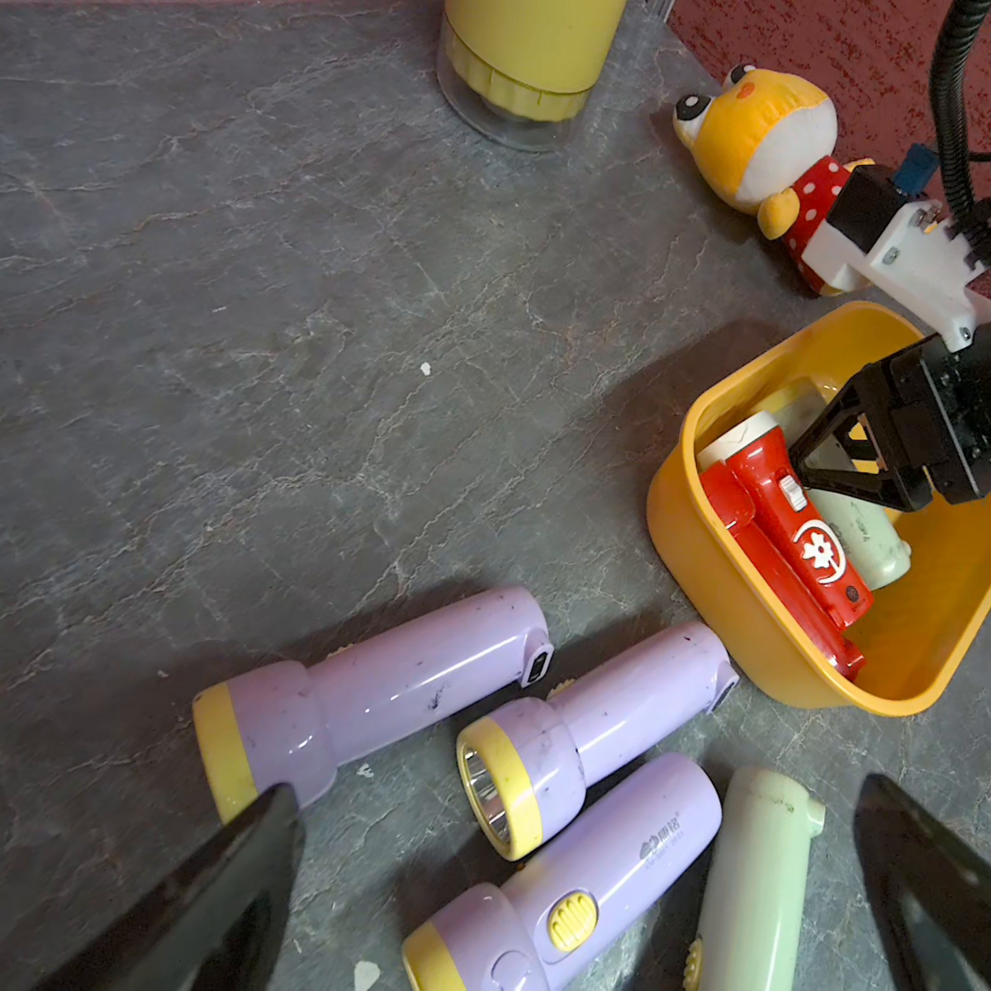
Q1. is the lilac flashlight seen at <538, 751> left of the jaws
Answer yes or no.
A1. yes

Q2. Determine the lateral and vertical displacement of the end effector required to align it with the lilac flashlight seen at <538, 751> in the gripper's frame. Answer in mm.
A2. left: 14 millimetres; down: 75 millimetres

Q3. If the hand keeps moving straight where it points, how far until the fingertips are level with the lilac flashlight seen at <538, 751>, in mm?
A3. roughly 72 millimetres

